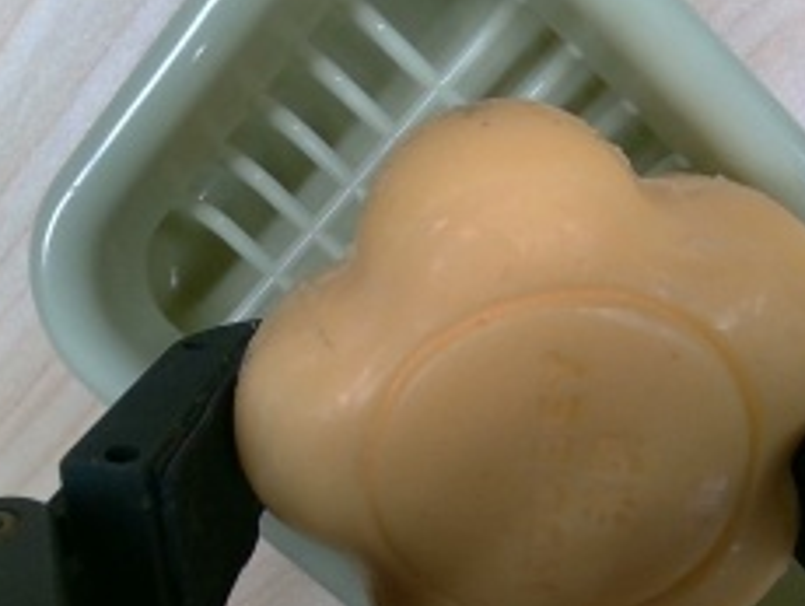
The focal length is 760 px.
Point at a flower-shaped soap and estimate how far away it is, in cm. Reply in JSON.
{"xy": [537, 390], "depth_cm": 7.1}
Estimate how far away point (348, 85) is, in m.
0.110
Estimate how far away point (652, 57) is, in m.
0.087
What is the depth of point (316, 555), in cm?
9.2
